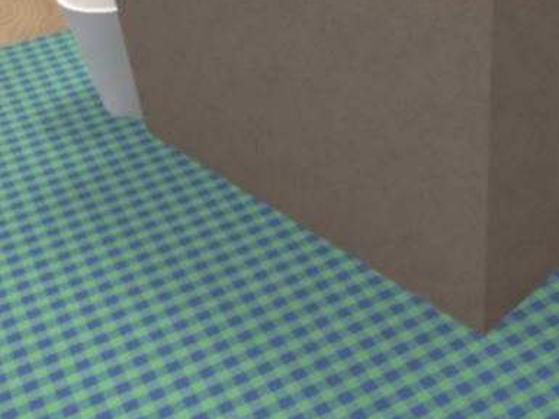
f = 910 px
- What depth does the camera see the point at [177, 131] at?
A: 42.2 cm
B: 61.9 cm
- B: 61.9 cm
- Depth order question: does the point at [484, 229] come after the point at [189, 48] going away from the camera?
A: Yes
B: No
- B: No
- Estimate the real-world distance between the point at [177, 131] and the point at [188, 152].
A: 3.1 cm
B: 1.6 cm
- B: 1.6 cm
